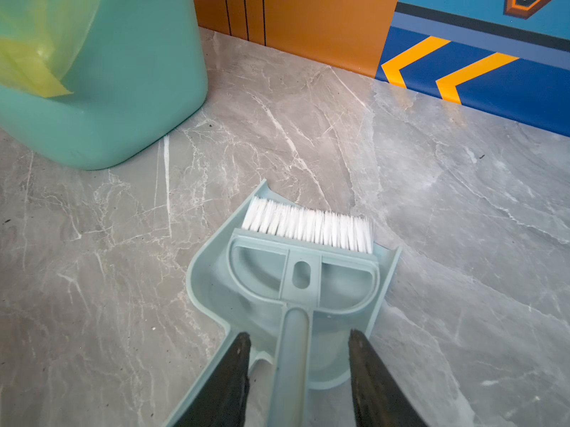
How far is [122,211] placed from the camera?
215 millimetres

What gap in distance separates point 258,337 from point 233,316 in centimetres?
2.1

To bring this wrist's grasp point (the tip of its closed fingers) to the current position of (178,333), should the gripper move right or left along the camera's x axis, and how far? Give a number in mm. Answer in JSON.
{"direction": "left", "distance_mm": 74}

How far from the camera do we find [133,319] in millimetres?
170

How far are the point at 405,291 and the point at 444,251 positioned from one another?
53 mm

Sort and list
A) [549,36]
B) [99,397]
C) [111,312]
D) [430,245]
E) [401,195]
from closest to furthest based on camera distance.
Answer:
[99,397]
[111,312]
[430,245]
[401,195]
[549,36]

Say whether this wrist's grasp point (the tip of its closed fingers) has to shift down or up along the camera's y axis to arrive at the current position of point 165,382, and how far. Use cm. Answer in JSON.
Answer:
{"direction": "down", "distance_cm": 4.7}

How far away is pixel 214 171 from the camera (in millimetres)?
240

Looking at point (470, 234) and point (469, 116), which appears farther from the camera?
point (469, 116)

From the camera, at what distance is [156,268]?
18.8 centimetres

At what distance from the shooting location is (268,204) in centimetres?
20.4

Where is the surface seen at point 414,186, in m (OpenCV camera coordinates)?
(0.130, -0.025, 0.233)

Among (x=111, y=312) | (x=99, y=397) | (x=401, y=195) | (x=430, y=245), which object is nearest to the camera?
(x=99, y=397)

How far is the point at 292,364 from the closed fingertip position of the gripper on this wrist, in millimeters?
32

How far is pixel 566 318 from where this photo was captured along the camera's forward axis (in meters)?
0.167

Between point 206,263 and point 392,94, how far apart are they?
1.034 feet

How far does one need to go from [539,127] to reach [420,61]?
19.0 cm

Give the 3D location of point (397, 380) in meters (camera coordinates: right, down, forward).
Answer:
(0.071, 0.098, 0.149)

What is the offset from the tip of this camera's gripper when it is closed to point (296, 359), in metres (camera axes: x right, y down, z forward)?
(0.001, 0.020, 0.026)

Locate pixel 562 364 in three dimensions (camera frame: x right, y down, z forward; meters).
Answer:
(0.186, 0.094, 0.153)

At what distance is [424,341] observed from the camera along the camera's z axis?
160 millimetres

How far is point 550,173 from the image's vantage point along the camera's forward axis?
0.803ft

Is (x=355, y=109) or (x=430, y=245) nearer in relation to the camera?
(x=430, y=245)

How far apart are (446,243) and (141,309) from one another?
241 mm

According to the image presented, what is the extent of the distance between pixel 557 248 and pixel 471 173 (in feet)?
0.301

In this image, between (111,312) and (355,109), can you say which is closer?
(111,312)

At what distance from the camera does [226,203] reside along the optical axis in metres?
0.220
